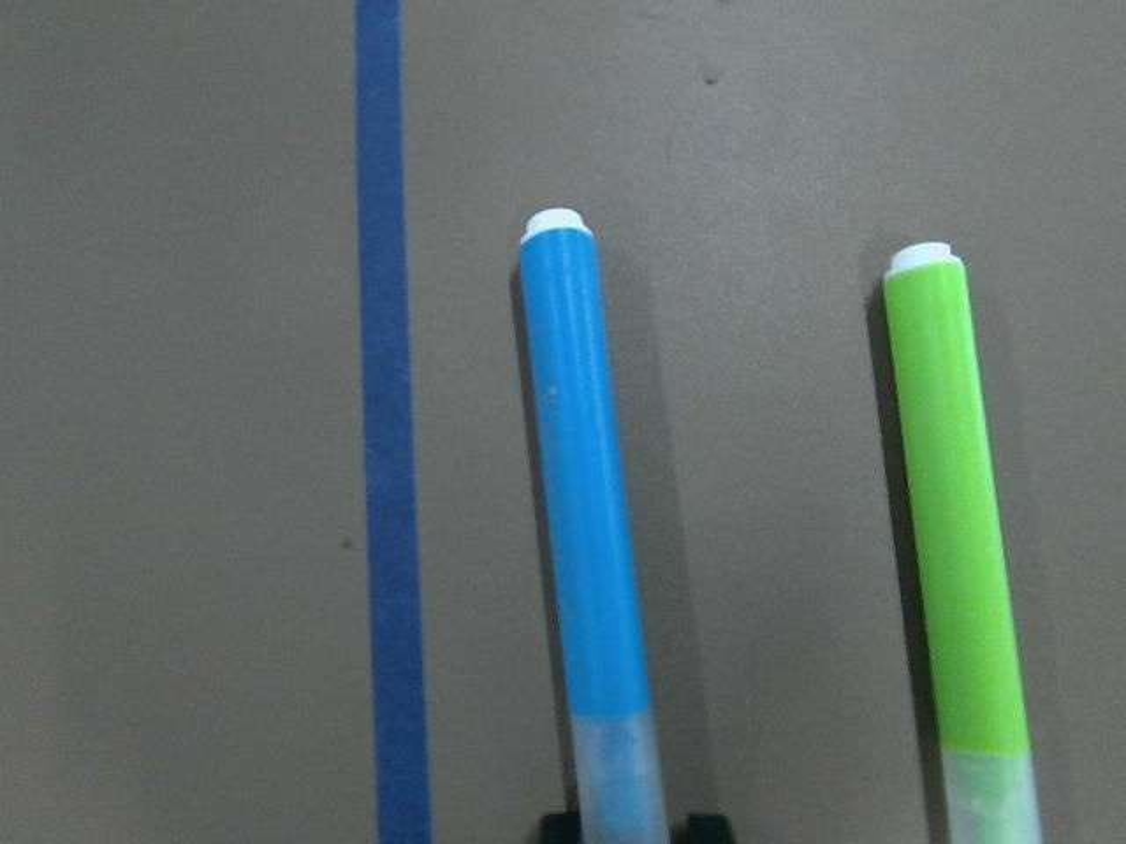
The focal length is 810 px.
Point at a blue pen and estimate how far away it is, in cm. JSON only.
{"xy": [588, 519], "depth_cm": 15.0}
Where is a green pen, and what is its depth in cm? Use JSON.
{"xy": [972, 640], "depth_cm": 14.9}
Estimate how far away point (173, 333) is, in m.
0.171
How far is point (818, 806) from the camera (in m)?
0.154
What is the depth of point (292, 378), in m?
0.169
